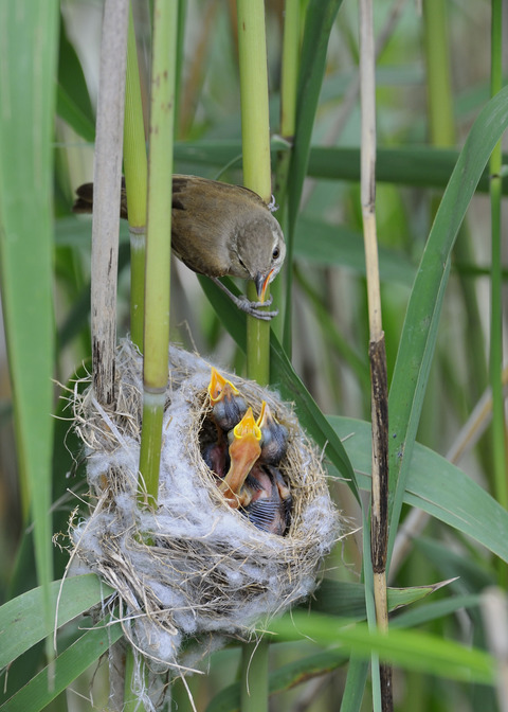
Could you tell me the width of the bird nest at (192, 518)? Answer in cm. Roughly is fine. Reply in plain English.

Close to 11 centimetres.

